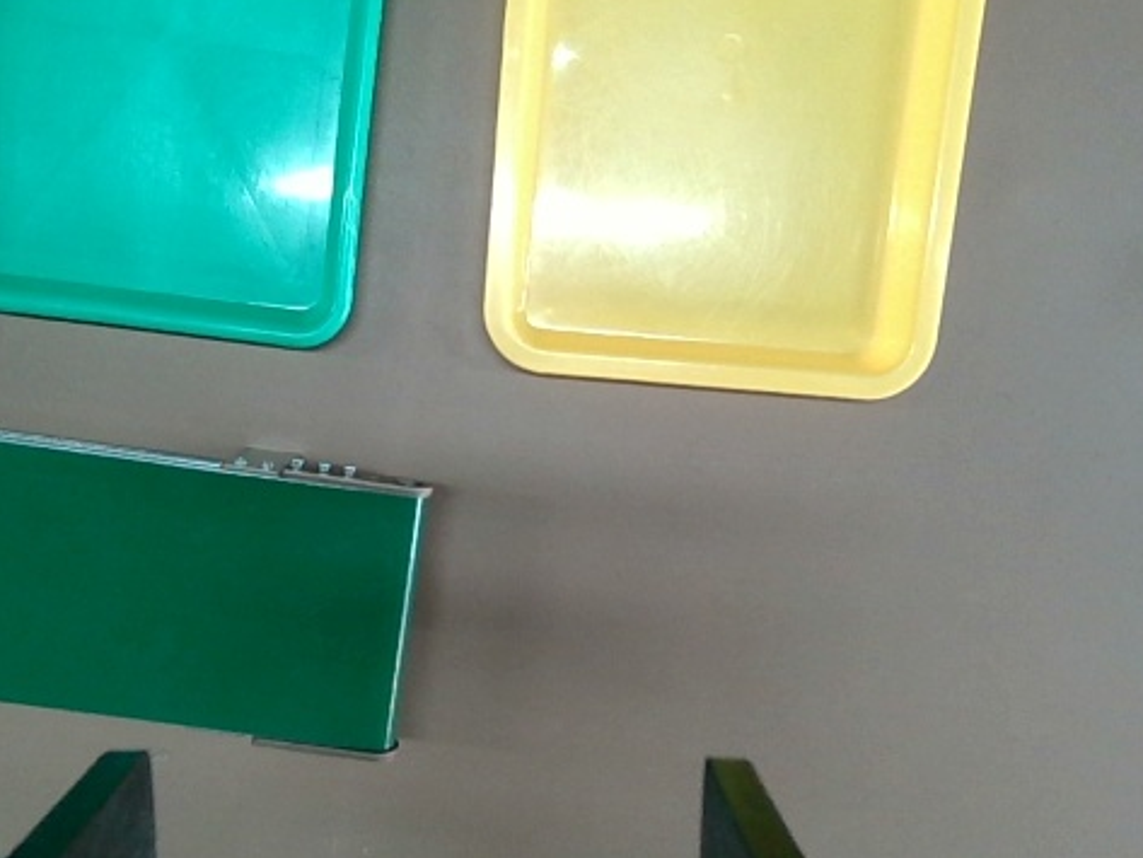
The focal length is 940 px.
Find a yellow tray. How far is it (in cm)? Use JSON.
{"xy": [735, 124], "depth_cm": 55.1}
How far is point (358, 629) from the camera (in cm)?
52.3
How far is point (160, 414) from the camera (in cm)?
57.5
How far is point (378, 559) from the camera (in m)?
0.518
